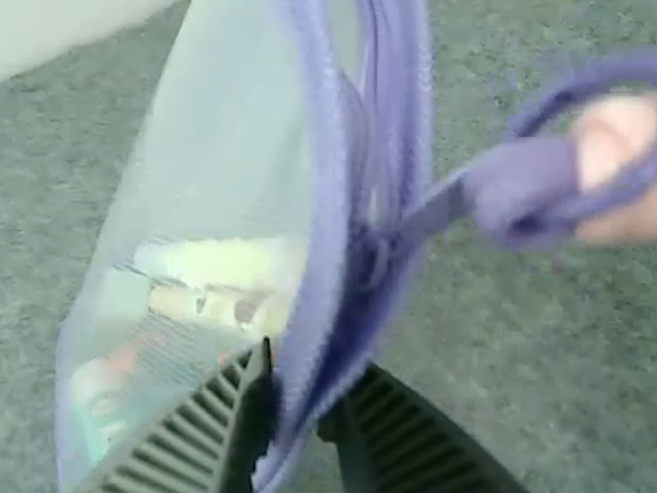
depth from camera for the spot at <81, 175>
I need it in cm. No need to be exact.
35 cm.
how about the spot at <440, 162>, is it farther than 28 cm from the camera
Yep.
Is it the case that the spot at <480, 146> is closer to the camera than the spot at <486, 261>?
Nope.
Range to the spot at <48, 407>, in cm? No need to be exact.
27 cm.
How far into the scene is the spot at <65, 98>, counting from the camera, in cm? No need to be exact.
39 cm.
What is the direct line distance between the spot at <81, 175> and the spot at <480, 146>, in cm? No need to be exact.
22 cm.
Tell me the distance from the viewpoint to the spot at <438, 486>. I need it in cm. No need to be exact.
9 cm.
The spot at <48, 407> is how far from the spot at <486, 261>, in cm? No need to be exact.
20 cm.
